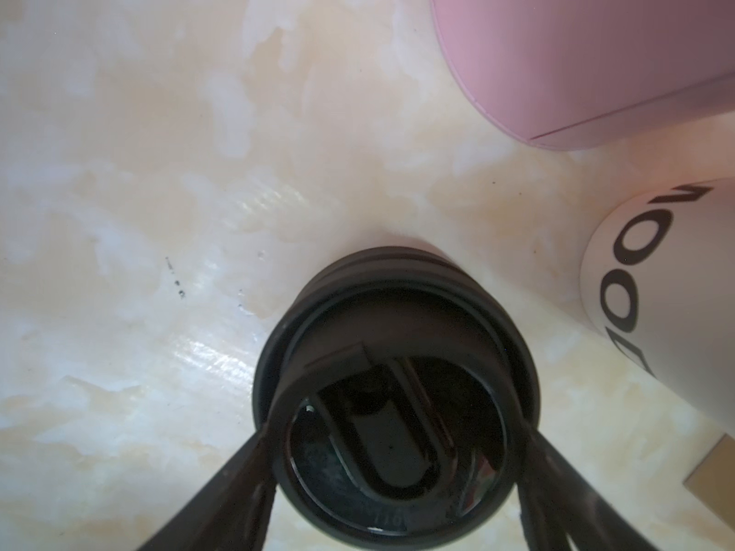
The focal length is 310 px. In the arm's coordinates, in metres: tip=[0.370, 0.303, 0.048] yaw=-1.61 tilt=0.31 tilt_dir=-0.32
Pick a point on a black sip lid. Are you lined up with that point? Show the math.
Black sip lid: pixel (397, 441)
Where the gripper would land: (390, 438)
Gap right in the image ≈ 0.001 m
Gap up in the image ≈ 0.008 m
Image right, in the arm's axes = (cos(yaw), sin(yaw)) = (cos(-1.61), sin(-1.61)) = (-0.039, -0.999)
Image up, in the arm's axes = (-sin(yaw), cos(yaw)) = (0.999, -0.039)
Move = gap right · image right + gap up · image up = 0.001 · (-0.039, -0.999) + 0.008 · (0.999, -0.039) = (0.008, -0.001) m
Goal = tip + move = (0.370, 0.303) + (0.008, -0.001) = (0.378, 0.302) m
Length of the move = √(0.008² + (-0.001)²) = 0.008 m
Lined up (within 0.02 m)? 0.008 < 0.02, so yes
